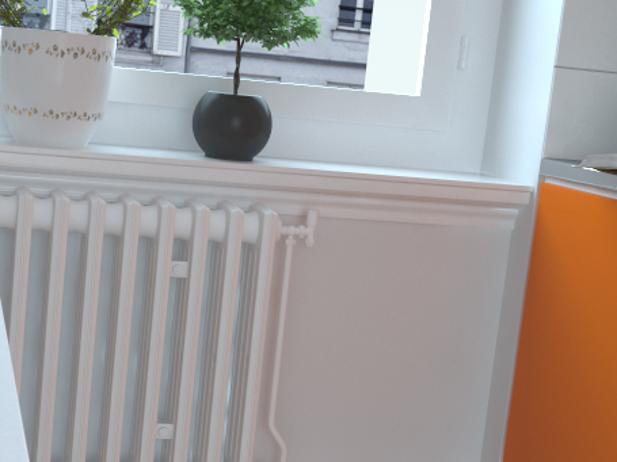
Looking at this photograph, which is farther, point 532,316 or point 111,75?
point 532,316

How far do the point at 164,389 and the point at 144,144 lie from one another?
501 mm

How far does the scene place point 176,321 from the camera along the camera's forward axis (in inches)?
89.6

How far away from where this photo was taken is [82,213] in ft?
7.03

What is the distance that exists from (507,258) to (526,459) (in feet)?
1.36

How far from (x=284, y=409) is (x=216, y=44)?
751 millimetres

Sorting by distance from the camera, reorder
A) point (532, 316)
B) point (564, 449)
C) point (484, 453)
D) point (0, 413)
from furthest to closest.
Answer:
1. point (484, 453)
2. point (532, 316)
3. point (564, 449)
4. point (0, 413)

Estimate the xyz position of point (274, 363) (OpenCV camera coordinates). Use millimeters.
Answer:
(-66, 257, 2317)

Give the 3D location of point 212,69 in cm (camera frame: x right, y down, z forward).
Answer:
(-20, -33, 244)

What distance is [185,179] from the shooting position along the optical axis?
2.25 m

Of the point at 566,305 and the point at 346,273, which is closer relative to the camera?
the point at 566,305

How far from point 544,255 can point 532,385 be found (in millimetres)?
254

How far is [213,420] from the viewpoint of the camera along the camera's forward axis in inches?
88.0

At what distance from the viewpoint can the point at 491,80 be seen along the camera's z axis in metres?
2.63

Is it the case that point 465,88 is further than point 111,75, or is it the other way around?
point 465,88

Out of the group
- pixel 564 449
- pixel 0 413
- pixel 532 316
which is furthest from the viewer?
pixel 532 316

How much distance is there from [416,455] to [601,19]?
95 centimetres

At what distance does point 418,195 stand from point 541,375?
42cm

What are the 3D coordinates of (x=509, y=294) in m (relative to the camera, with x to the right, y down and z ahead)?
(0.41, 0.13, 2.48)

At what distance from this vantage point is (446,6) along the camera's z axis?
2548mm

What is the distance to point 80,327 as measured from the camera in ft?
7.13

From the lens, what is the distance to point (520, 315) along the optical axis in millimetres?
2438

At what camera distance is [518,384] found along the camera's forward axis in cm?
242
